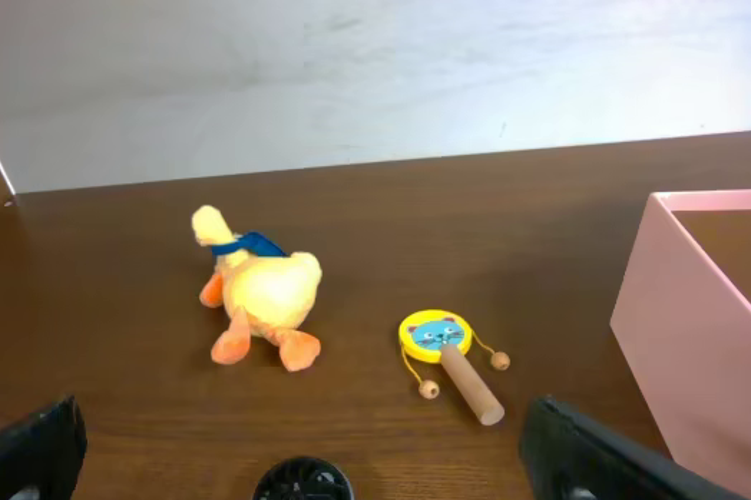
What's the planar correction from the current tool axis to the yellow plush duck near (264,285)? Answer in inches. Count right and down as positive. -1.2, 3.6
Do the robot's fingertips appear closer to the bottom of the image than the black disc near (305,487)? no
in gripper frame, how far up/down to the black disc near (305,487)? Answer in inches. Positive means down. 5.3
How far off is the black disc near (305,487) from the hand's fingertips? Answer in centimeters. 16.1
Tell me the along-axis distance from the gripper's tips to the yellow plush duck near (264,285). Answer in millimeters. 222
